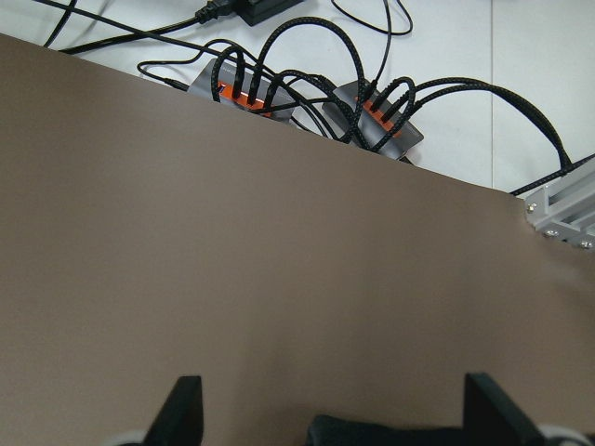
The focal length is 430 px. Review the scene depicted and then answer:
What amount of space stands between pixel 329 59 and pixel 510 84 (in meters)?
0.248

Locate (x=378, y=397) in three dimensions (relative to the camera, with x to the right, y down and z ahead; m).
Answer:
(0.051, 0.109, 0.274)

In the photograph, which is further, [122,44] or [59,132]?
[122,44]

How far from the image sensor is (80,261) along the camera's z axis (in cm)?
27.1

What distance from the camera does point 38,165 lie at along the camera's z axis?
0.965ft

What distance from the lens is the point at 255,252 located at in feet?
0.973

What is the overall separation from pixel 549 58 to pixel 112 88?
58.5 centimetres

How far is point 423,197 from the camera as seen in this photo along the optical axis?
1.142 ft

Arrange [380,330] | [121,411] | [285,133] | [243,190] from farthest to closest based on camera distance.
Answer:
1. [285,133]
2. [243,190]
3. [380,330]
4. [121,411]

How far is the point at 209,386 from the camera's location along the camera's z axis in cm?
25.5

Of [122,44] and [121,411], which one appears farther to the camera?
[122,44]

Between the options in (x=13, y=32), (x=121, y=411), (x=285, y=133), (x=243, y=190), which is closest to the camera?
(x=121, y=411)

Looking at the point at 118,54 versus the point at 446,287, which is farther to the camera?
the point at 118,54

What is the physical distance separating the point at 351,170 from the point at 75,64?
9.07 inches

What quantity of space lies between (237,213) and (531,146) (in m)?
0.404

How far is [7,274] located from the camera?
0.847 ft

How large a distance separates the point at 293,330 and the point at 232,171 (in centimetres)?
12.4

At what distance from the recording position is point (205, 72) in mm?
415

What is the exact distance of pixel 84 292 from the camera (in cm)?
26.3

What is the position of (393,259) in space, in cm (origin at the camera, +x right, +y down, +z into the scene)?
(7.0, 2.5, 31.7)

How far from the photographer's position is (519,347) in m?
0.312

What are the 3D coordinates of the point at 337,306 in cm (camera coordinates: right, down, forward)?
(2.7, 5.5, 29.4)

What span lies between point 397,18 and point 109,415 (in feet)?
1.803
